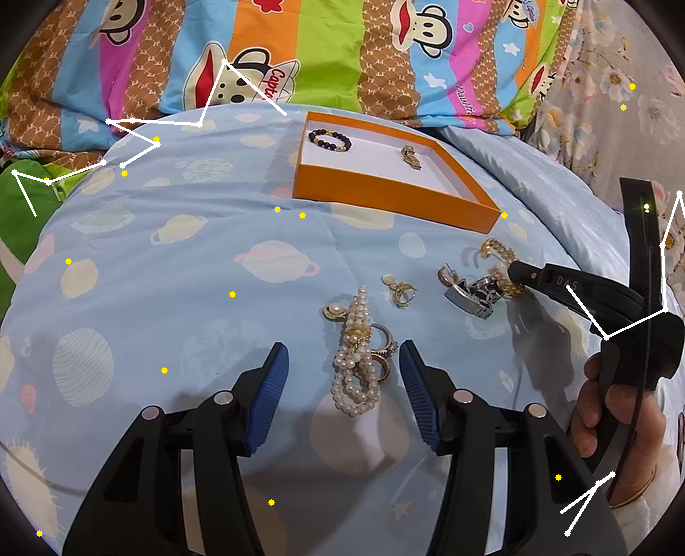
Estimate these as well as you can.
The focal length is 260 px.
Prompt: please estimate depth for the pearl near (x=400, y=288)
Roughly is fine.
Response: approximately 0.17 metres

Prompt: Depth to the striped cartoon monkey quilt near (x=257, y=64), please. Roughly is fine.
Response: approximately 0.35 metres

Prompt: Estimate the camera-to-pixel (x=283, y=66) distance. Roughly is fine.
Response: approximately 0.37 metres

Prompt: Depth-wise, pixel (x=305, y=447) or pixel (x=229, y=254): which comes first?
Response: pixel (x=305, y=447)

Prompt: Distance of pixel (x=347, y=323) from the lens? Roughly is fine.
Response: approximately 0.14 metres

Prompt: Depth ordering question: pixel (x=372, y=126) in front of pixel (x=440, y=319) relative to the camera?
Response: no

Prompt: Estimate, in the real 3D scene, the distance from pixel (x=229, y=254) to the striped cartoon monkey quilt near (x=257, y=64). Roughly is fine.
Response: approximately 0.44 metres

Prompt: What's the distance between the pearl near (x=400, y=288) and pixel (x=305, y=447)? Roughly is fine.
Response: approximately 0.11 metres

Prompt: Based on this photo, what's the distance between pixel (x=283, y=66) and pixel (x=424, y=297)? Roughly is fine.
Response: approximately 0.49 metres

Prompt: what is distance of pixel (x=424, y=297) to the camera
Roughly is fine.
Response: approximately 0.17 metres

